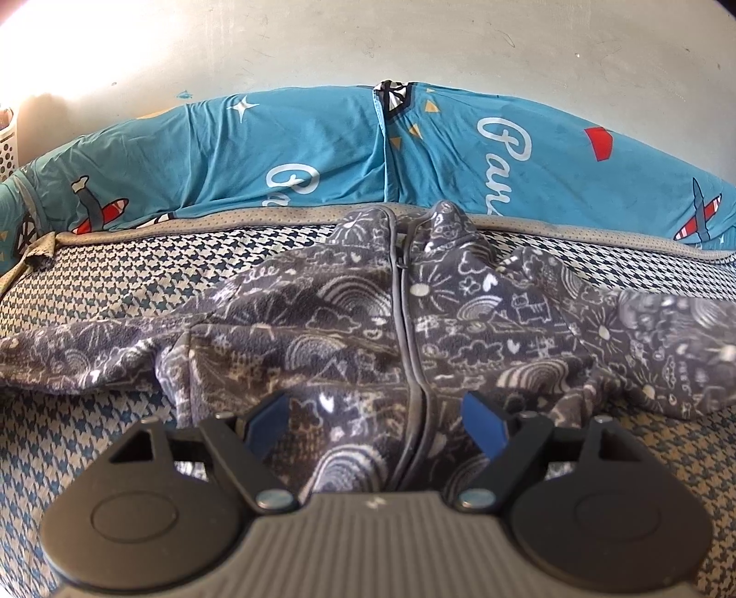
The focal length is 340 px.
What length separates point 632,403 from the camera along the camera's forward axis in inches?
9.68

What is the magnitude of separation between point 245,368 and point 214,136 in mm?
365

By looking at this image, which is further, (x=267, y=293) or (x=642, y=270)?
(x=642, y=270)

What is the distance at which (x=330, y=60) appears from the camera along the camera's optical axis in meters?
0.410

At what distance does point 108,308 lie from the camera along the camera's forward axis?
0.304 m

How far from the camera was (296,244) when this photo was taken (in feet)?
1.297

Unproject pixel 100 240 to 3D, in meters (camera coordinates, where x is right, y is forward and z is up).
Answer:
(-0.442, 0.408, 0.123)

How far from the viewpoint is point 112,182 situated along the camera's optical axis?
412 mm

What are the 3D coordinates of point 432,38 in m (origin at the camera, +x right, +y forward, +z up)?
(0.086, 0.385, 0.420)

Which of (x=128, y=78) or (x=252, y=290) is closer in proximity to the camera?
(x=252, y=290)

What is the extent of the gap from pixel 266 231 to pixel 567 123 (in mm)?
470

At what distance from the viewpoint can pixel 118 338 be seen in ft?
0.759

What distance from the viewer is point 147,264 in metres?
0.370

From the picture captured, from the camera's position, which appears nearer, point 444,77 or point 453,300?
point 453,300

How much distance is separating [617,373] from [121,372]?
432 millimetres

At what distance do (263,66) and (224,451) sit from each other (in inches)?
21.91

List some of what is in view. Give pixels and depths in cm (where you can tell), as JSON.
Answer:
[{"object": "white basket", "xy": [7, 147]}, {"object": "bed cover", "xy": [115, 285], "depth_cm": 34.1}, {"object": "grey fleece zip jacket", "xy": [359, 322], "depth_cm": 28.0}]

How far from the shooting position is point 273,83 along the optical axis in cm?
42.9
